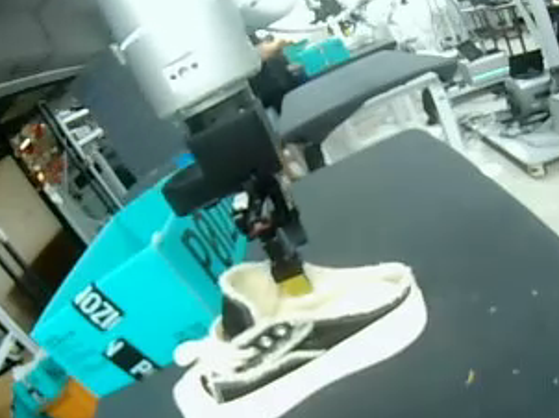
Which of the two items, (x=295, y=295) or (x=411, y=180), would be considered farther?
(x=411, y=180)

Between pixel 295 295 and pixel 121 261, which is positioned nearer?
pixel 295 295

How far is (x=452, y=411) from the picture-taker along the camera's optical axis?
24.0 centimetres

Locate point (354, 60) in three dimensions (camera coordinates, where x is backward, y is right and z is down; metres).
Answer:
(-2.387, 0.446, -0.986)

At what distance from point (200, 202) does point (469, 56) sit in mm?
3294

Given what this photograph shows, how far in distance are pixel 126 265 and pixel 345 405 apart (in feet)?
0.973

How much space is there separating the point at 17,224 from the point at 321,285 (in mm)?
3457

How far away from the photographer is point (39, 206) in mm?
3227

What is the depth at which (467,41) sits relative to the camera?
9.584 ft

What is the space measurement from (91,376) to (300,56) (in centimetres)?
273.7

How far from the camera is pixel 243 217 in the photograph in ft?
1.038

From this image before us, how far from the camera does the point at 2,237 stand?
198.8 centimetres

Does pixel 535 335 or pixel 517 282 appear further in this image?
pixel 517 282

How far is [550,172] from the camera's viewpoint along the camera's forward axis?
1.567 metres

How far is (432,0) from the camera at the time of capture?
388.7cm

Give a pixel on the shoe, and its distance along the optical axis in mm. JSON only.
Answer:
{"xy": [311, 339], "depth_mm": 313}

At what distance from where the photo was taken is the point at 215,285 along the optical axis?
1.683ft

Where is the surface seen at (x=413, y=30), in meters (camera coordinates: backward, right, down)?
(-4.259, 1.515, -2.273)
